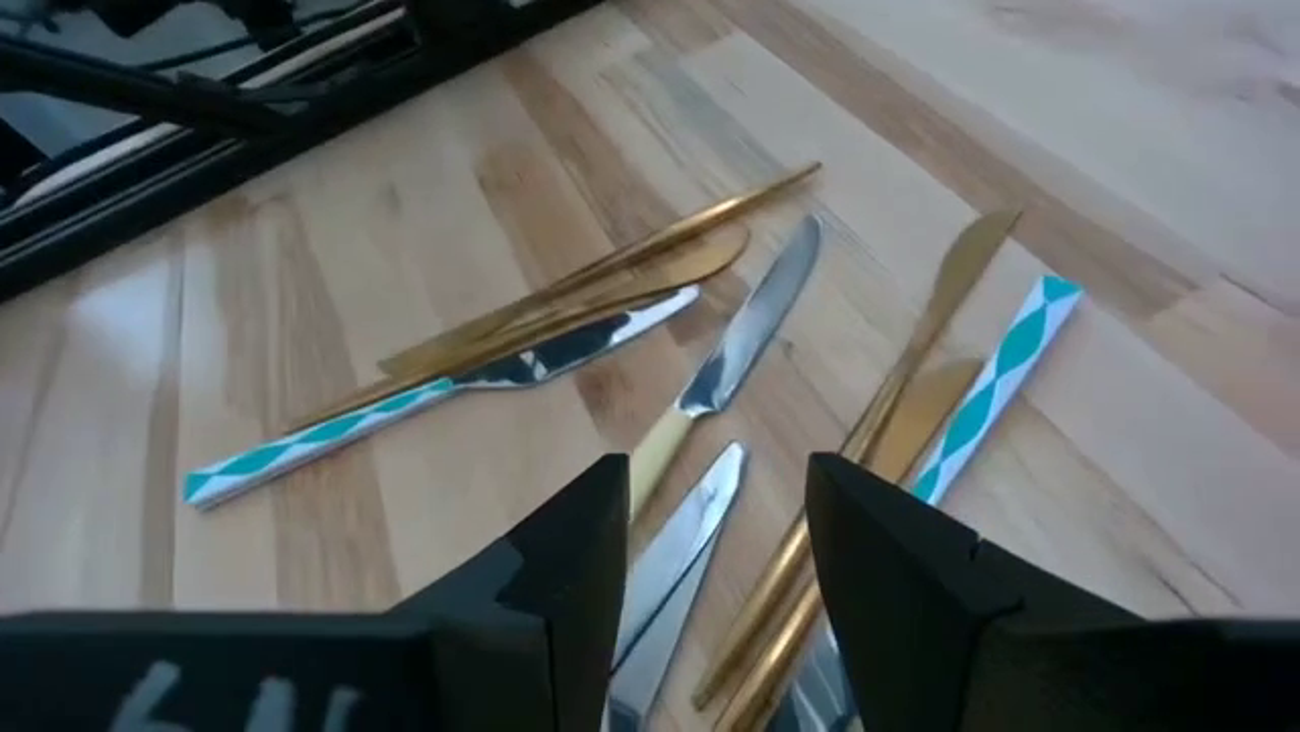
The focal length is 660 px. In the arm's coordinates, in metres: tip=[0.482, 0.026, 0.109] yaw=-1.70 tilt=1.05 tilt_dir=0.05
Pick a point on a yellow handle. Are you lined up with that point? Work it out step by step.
Yellow handle: pixel (653, 456)
Going straight down, the gripper lands at: (801, 650)
Offset right in the picture: about -0.043 m
Offset up in the picture: about 0.070 m
Picture right, in the arm's axes = (cos(yaw), sin(yaw)) = (cos(-1.70), sin(-1.70)) = (-0.129, -0.992)
Picture up, in the arm's axes = (-sin(yaw), cos(yaw)) = (0.992, -0.129)
Move = offset right * picture right + offset up * picture up = -0.043 * (-0.129, -0.992) + 0.070 * (0.992, -0.129) = (0.075, 0.034) m
New position = tip + move = (0.482, 0.026) + (0.075, 0.034) = (0.557, 0.060) m
Length of the move = sqrt(0.075^2 + 0.034^2) = 0.082 m
Lined up (within 0.02 m)? 0.082 >= 0.02, so no
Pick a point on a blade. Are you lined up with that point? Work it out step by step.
Blade: pixel (711, 389)
Going straight down, the gripper lands at: (801, 650)
Offset right in the picture: about -0.021 m
Offset up in the picture: about 0.095 m
Picture right, in the arm's axes = (cos(yaw), sin(yaw)) = (cos(-1.70), sin(-1.70)) = (-0.129, -0.992)
Picture up, in the arm's axes = (-sin(yaw), cos(yaw)) = (0.992, -0.129)
Move = offset right * picture right + offset up * picture up = -0.021 * (-0.129, -0.992) + 0.095 * (0.992, -0.129) = (0.097, 0.009) m
New position = tip + move = (0.482, 0.026) + (0.097, 0.009) = (0.579, 0.035) m
Length of the move = sqrt(0.097^2 + 0.009^2) = 0.097 m
Lined up (within 0.02 m)? 0.097 >= 0.02, so no
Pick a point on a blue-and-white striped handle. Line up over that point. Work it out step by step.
Blue-and-white striped handle: pixel (218, 480)
Going straight down, the gripper lands at: (801, 650)
Offset right in the picture: about -0.233 m
Offset up in the picture: about 0.081 m
Picture right, in the arm's axes = (cos(yaw), sin(yaw)) = (cos(-1.70), sin(-1.70)) = (-0.129, -0.992)
Picture up, in the arm's axes = (-sin(yaw), cos(yaw)) = (0.992, -0.129)
Move = offset right * picture right + offset up * picture up = -0.233 * (-0.129, -0.992) + 0.081 * (0.992, -0.129) = (0.110, 0.221) m
New position = tip + move = (0.482, 0.026) + (0.110, 0.221) = (0.592, 0.247) m
Length of the move = sqrt(0.110^2 + 0.221^2) = 0.247 m
Already lined up (within 0.02 m)? 0.247 >= 0.02, so no
